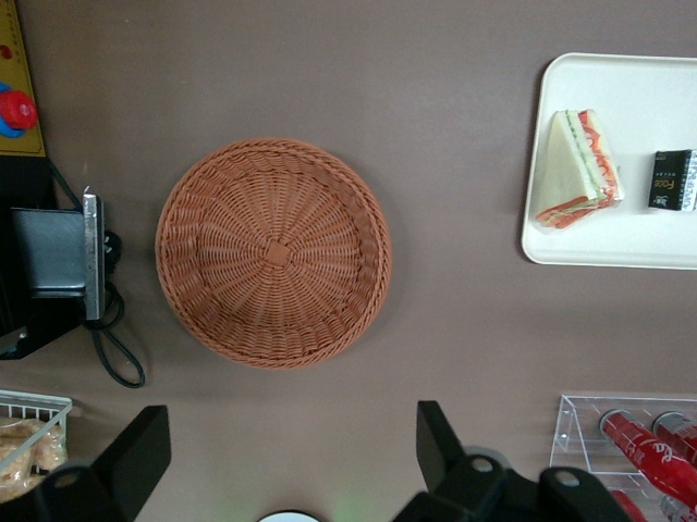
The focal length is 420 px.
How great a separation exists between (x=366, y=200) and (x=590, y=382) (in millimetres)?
440

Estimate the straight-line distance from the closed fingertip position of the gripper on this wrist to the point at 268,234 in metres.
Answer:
0.42

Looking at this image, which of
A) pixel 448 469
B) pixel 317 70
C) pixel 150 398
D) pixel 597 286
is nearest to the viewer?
pixel 448 469

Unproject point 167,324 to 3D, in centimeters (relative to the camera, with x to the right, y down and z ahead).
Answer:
(-26.5, 8.4, 60.5)

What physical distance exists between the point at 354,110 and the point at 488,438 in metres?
0.52

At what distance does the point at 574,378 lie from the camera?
62.6 centimetres

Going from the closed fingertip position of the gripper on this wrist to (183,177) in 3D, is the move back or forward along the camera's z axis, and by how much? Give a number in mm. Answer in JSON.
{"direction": "forward", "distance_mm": 337}

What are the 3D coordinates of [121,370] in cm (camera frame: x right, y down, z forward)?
(-34.1, 15.4, 62.1)

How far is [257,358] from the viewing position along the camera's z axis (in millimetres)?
561

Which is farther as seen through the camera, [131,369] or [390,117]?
[131,369]

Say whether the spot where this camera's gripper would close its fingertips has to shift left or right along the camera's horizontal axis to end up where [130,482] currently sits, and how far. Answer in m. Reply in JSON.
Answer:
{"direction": "left", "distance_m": 0.048}

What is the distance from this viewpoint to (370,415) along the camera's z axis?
0.64m

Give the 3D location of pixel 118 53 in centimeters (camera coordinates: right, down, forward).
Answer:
(-29.0, -26.5, 52.1)

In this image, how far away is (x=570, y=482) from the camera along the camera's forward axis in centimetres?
9.5

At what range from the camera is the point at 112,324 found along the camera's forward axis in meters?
0.58

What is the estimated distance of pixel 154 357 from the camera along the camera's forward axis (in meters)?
0.62

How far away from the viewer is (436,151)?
55.0cm

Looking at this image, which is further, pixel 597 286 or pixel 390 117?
pixel 597 286

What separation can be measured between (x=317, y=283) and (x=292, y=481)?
333 millimetres

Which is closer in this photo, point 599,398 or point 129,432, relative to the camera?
point 129,432

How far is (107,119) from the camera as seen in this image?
53.8cm

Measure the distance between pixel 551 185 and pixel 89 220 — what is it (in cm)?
56.0

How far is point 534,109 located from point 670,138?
18.4 cm

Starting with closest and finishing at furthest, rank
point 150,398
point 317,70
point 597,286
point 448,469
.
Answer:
point 448,469 → point 317,70 → point 597,286 → point 150,398

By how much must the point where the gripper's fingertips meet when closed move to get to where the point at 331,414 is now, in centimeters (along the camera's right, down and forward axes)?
(-1.8, 17.3, 47.6)

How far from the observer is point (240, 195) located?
547 mm

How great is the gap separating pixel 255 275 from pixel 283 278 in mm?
39
